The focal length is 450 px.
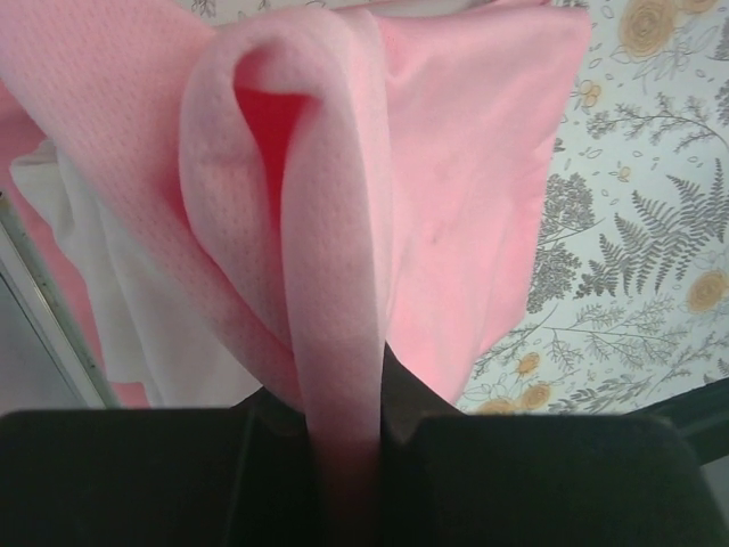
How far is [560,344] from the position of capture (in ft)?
1.200

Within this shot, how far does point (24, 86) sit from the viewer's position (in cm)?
7.6

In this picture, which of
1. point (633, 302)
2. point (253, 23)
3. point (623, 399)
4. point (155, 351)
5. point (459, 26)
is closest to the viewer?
point (253, 23)

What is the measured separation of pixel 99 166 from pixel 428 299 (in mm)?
164

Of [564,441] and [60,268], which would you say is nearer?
[564,441]

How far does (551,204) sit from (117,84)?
0.952 ft

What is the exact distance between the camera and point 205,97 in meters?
0.073

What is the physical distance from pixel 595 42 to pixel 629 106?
0.170 feet

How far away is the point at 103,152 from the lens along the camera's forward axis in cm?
8.1

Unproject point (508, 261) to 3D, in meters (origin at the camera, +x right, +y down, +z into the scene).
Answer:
(0.088, -0.009, 0.256)

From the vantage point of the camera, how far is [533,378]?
1.227 feet

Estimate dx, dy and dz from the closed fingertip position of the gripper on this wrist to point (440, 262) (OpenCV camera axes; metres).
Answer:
(0.043, -0.025, 0.073)

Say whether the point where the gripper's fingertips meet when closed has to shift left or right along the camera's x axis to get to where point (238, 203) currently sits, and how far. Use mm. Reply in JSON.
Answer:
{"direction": "left", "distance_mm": 19}

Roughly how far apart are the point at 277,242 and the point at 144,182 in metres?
0.028

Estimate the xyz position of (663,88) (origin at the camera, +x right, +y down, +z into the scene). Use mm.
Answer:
(206, -126, 295)

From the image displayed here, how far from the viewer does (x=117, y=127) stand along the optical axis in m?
0.082

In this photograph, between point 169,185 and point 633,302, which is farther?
point 633,302

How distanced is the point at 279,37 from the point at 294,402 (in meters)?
0.062

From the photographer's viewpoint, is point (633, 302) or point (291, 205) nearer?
point (291, 205)

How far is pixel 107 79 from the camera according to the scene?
8.2 cm

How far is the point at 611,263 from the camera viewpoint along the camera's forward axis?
13.55 inches

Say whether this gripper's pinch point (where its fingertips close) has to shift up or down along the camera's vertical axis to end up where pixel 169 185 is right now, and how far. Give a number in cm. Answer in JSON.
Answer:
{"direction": "up", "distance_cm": 3.6}

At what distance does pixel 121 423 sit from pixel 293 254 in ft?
0.150

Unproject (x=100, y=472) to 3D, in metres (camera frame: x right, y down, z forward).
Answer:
(-0.018, 0.014, 0.031)

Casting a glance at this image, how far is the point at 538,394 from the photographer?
1.258ft

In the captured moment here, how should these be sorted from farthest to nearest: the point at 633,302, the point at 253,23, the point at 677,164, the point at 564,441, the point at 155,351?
the point at 633,302 → the point at 677,164 → the point at 155,351 → the point at 253,23 → the point at 564,441

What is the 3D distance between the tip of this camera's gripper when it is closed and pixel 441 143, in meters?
0.104
